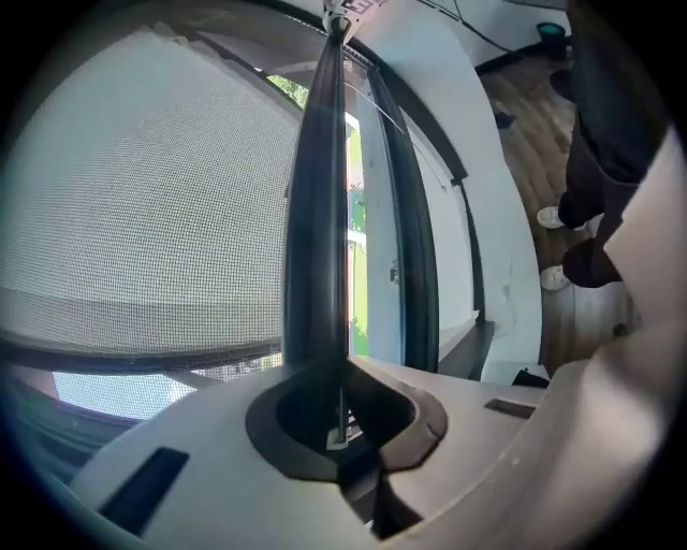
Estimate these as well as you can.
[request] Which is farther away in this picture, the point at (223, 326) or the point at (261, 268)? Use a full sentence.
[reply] Comparing how far the point at (223, 326) and the point at (261, 268) are from the camera, the farther is the point at (261, 268).
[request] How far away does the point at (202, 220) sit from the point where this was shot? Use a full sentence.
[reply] The range from the camera to the point at (202, 220) is 255 mm.
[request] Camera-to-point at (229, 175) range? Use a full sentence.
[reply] Relative to the camera, the point at (229, 175) sits at a depth of 297 mm.
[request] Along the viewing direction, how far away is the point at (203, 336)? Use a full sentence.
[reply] The z-distance from the camera to the point at (203, 336) is 240 mm.
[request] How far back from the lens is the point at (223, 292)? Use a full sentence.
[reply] The camera sees the point at (223, 292) at a depth of 287 mm.
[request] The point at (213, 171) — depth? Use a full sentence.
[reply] The distance between the camera and the point at (213, 171) comes out to 264 mm.
